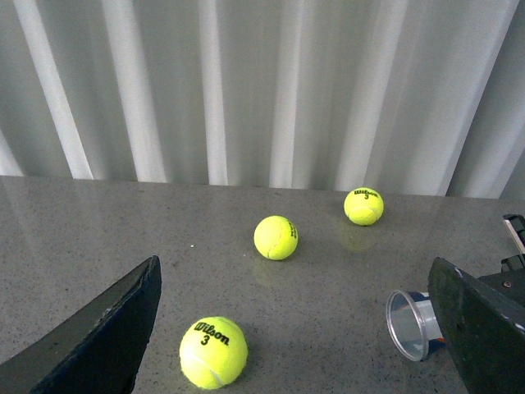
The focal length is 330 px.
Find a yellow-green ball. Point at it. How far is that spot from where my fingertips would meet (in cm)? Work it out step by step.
Where the fingertips would meet: at (290, 270), depth ≈ 10.2 cm
Yellow-green ball: at (214, 348), depth ≈ 30.9 cm
Forward = object depth − fingertip depth = 30.9 − 10.2 = 20.7 cm
Right of the fingertips ≈ -5.4 cm
Down from the fingertips ≈ 11.7 cm
Distance = √(forward² + right² + down²) = √(20.7² + (-5.4)² + 11.7²) = 24.4 cm
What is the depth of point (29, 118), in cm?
66.1
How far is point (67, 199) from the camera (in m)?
0.62
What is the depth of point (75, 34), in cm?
56.4
